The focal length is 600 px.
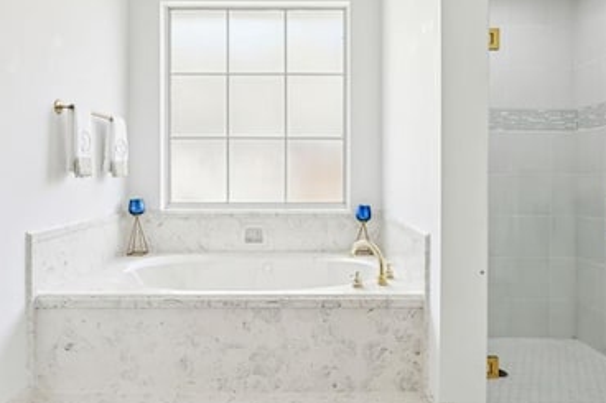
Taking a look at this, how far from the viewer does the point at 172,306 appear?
249cm

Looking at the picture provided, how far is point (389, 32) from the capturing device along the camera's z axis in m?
3.29

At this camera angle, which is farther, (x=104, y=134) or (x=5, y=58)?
(x=104, y=134)

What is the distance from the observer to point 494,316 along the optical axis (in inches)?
90.8

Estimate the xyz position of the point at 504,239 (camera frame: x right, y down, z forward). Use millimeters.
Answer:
(769, 141, 2309)

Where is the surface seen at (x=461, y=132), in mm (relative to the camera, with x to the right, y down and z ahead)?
(578, -253, 2175)

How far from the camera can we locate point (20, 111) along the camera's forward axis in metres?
2.29

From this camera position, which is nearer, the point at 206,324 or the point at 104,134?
the point at 206,324

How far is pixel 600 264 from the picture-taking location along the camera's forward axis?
7.85 feet

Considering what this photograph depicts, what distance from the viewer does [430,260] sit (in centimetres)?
238

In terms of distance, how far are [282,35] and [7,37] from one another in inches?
76.8

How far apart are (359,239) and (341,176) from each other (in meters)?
0.45

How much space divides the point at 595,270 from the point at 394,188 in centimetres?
111

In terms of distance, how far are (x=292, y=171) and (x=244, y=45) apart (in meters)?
0.88

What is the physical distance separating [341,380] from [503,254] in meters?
0.83

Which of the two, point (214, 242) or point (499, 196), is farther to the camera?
point (214, 242)

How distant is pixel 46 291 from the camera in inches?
99.3

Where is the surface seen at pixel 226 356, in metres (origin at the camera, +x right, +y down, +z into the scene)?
(-0.31, 0.63, 2.51)

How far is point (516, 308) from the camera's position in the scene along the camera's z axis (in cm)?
236

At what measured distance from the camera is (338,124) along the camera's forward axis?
385 cm

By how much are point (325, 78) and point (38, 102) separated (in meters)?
1.90
